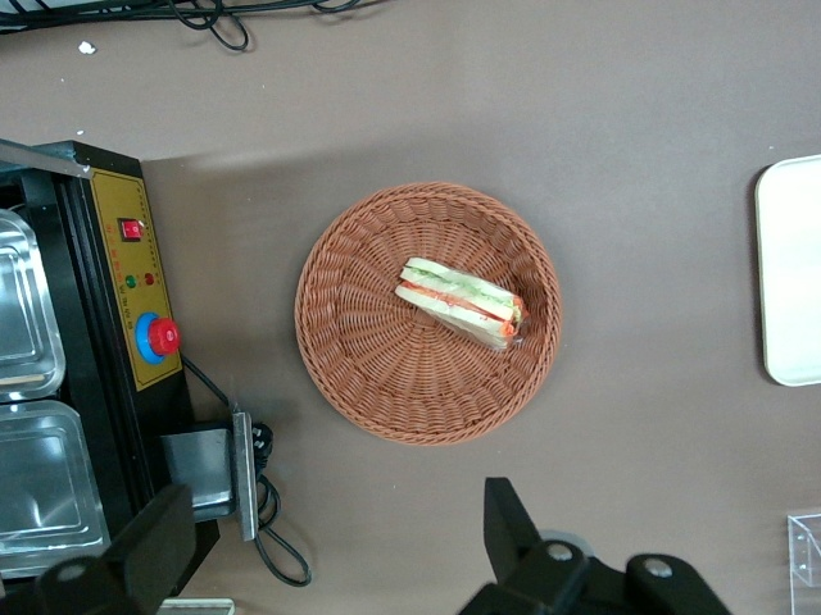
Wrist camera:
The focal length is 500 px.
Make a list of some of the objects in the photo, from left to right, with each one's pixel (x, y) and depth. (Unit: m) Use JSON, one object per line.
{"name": "clear plastic container", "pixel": [32, 359], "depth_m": 0.479}
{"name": "clear plastic container", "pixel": [51, 513], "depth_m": 0.520}
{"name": "black machine", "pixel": [86, 208], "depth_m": 0.460}
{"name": "round wicker basket", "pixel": [398, 374], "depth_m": 0.601}
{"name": "wrapped sandwich", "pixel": [479, 309], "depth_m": 0.488}
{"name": "white rectangular tray", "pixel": [788, 196], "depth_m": 0.565}

